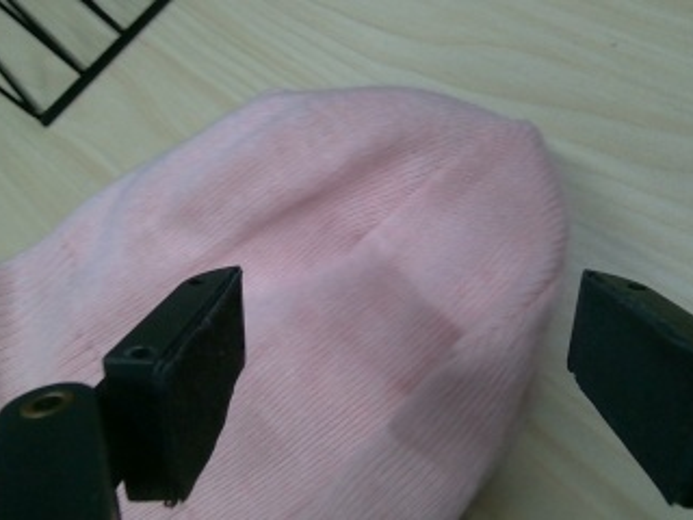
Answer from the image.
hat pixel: x=336, y=315
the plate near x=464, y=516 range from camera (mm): plate not visible
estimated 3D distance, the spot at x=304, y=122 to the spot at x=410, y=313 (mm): 68
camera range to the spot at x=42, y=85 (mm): 269
